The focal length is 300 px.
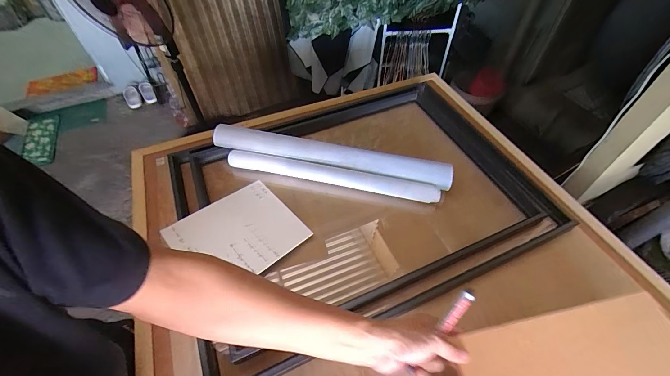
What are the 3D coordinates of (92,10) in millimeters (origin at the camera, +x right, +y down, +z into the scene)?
(-955, -701, 1199)

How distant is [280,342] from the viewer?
0.34 m

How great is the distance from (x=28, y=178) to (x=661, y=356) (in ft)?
2.49

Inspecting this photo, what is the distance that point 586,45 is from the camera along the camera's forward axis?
162.4cm

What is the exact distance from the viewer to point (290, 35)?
1.19 m

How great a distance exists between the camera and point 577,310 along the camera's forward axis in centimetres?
43.8

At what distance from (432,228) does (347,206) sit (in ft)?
2.27

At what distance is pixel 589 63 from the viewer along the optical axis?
1647 millimetres

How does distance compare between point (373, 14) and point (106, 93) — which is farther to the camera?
point (106, 93)

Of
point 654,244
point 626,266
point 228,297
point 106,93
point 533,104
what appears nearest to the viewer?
point 228,297

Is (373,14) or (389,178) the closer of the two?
(389,178)

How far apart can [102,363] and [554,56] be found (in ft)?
7.31

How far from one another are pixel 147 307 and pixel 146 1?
4.698 ft

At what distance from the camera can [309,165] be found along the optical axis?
2.453 ft

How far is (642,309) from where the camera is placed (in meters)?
0.46

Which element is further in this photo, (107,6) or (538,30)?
(538,30)

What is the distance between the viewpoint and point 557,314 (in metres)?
0.43

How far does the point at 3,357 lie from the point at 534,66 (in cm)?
221.9

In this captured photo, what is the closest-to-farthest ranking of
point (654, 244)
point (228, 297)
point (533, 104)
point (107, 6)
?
point (228, 297) < point (654, 244) < point (107, 6) < point (533, 104)

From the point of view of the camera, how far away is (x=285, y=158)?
75.4cm

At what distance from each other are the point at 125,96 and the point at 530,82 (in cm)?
268.9

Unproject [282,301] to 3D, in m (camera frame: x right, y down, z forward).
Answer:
(-0.060, 0.131, 0.349)

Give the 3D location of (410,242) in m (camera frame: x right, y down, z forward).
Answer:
(0.645, 0.465, 2.583)
